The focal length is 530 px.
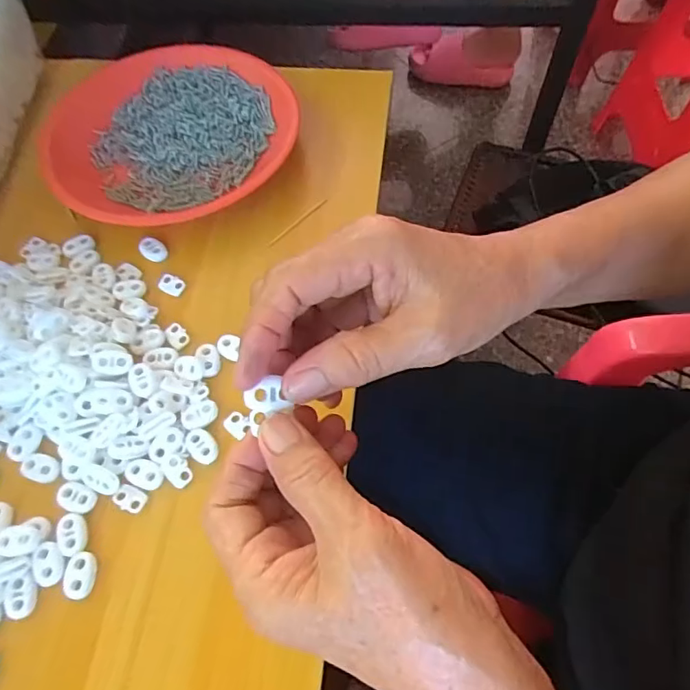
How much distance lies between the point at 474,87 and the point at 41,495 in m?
1.259

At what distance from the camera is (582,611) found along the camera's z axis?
36.2 centimetres

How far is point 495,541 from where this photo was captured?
406mm

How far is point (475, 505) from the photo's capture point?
402 millimetres

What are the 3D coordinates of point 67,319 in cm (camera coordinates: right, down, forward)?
(-17.5, -1.6, 33.6)

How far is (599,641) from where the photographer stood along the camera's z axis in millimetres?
345

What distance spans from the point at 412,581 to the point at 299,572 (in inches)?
1.63

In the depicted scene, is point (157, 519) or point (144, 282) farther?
point (144, 282)

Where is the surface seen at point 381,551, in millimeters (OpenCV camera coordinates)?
(12, 70, 181)

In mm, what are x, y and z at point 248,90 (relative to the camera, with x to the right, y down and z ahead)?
(-81, -213, 447)

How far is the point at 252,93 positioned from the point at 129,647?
1.325 ft

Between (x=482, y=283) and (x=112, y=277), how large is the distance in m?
0.264

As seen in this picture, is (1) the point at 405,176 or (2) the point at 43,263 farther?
(1) the point at 405,176

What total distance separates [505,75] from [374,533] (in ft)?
4.247

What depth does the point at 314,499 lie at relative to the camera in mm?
194

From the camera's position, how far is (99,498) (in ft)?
0.982

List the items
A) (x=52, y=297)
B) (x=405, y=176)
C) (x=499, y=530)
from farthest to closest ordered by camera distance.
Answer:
(x=405, y=176), (x=499, y=530), (x=52, y=297)

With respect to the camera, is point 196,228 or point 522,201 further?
point 522,201

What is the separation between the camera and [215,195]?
406mm

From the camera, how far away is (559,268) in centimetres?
24.9

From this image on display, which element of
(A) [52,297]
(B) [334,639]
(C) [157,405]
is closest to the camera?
(B) [334,639]

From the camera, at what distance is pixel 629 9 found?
138.1cm

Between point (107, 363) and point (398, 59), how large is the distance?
3.912 feet
